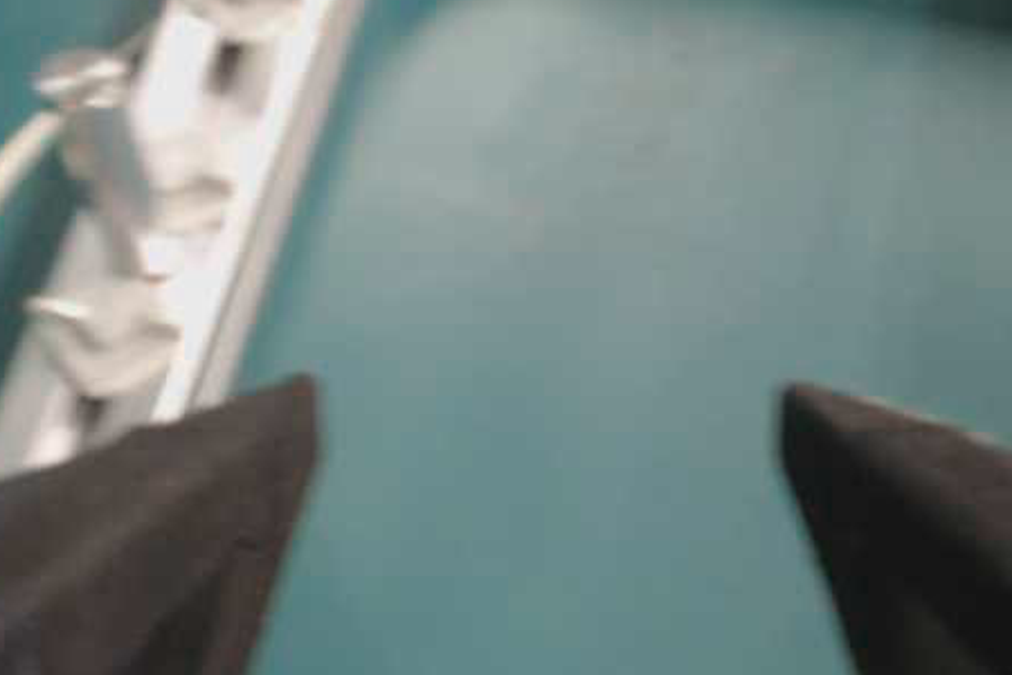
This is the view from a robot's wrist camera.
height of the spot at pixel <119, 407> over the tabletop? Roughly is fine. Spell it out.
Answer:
three centimetres
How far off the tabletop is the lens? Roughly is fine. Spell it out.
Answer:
twenty-six centimetres
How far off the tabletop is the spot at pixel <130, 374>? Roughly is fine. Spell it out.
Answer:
three centimetres
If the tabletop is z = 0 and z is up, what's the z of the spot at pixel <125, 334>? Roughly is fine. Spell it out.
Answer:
three centimetres
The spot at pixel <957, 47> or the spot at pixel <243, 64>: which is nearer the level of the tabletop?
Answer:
the spot at pixel <957, 47>
